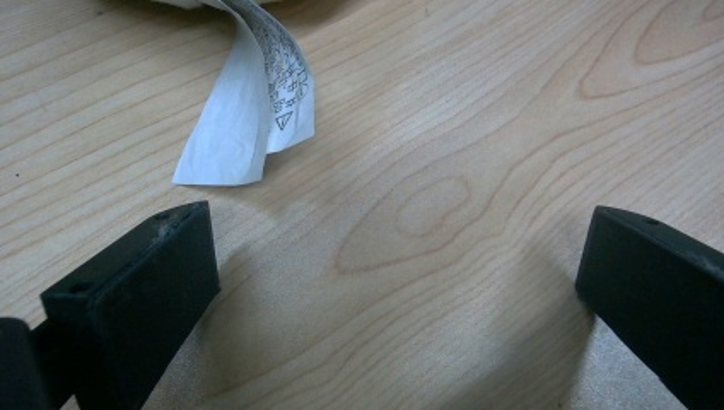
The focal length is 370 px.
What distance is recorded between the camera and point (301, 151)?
0.372 feet

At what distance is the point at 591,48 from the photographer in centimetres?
13.1

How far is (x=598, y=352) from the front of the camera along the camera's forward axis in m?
0.091

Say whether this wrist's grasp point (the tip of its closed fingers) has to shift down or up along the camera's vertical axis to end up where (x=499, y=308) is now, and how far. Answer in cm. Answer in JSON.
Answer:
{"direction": "down", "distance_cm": 1.9}

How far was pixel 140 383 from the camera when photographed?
0.063 meters

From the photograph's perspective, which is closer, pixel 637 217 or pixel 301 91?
pixel 637 217

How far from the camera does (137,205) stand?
0.106 m

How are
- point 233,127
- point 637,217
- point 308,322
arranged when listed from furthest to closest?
point 233,127 → point 308,322 → point 637,217

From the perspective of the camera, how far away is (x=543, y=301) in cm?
9.5

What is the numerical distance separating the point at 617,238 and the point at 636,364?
0.132 feet

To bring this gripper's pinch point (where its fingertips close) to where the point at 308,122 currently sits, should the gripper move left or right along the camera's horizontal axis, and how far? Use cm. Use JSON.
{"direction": "left", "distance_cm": 2.3}

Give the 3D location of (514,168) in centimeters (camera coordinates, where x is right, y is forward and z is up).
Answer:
(4.6, 11.1, 1.1)

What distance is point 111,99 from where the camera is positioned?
121 mm

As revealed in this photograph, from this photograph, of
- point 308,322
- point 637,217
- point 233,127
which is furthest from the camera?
point 233,127

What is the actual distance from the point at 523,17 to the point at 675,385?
4.97 inches

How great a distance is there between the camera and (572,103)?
121 mm

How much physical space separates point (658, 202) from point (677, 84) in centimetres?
4.8

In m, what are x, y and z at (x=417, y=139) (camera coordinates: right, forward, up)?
(0.017, 0.115, 0.021)

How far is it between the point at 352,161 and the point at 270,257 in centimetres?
3.7

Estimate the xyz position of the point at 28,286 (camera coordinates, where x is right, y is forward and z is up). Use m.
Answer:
(-0.088, 0.097, -0.021)

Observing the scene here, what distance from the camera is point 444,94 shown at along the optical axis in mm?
122

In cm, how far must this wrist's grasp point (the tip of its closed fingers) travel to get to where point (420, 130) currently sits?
3.2

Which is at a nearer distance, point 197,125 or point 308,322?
point 308,322

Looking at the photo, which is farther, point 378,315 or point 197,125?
point 197,125

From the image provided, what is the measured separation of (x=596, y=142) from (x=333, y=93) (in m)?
0.085

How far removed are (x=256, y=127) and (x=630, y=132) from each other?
0.117 metres

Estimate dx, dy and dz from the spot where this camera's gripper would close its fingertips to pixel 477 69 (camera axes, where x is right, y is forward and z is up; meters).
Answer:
(0.030, 0.014, 0.054)
